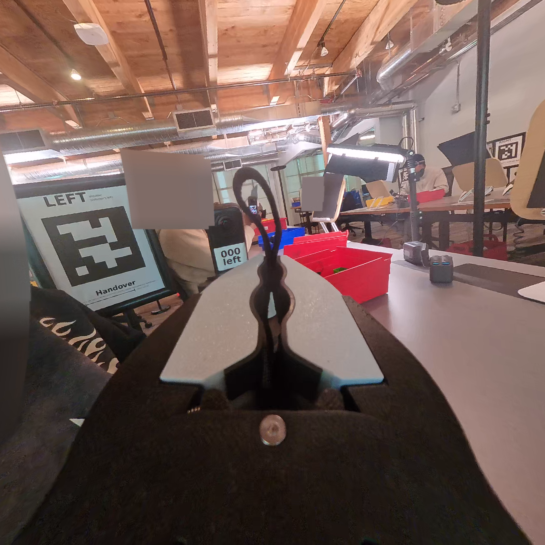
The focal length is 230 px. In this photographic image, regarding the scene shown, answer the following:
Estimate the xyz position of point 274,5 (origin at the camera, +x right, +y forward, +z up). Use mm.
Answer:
(24, 2981, 3484)

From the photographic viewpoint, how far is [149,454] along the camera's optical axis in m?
0.046

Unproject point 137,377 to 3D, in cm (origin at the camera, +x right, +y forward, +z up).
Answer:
(-3.8, 6.4, -2.9)

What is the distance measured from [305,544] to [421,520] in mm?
20

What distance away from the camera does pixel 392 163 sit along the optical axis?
817 millimetres

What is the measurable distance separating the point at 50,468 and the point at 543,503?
41.3cm

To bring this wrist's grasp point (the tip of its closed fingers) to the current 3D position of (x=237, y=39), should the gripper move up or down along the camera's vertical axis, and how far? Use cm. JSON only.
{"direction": "up", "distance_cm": 348.4}

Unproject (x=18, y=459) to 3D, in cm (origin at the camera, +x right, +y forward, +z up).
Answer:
(-21.4, 19.2, -15.7)

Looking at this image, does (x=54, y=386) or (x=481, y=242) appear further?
(x=481, y=242)

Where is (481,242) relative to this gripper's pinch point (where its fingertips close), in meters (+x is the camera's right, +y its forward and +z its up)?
(1.299, 1.275, 0.178)

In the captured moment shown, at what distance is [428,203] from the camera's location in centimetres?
237.0

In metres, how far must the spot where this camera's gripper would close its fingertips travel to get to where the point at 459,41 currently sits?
5.190

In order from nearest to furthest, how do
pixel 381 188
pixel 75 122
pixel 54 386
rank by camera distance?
pixel 54 386 < pixel 381 188 < pixel 75 122

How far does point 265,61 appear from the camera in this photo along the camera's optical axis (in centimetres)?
407.6

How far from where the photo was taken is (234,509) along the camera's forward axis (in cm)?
4.0

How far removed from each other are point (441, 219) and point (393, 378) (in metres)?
2.539

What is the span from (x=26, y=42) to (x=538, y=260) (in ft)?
20.022

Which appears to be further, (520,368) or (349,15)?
(349,15)

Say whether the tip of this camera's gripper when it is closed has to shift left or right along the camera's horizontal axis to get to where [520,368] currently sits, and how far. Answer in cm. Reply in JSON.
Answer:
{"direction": "right", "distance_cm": 33.0}

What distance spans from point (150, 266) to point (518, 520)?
67.7 cm

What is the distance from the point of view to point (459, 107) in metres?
4.278

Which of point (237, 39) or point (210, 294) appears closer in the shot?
point (210, 294)

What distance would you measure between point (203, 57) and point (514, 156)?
14.467 feet

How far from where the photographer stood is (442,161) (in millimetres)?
4604

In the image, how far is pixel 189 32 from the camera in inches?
123.50

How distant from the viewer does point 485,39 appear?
3.844ft

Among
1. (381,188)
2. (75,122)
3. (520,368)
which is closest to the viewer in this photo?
(520,368)
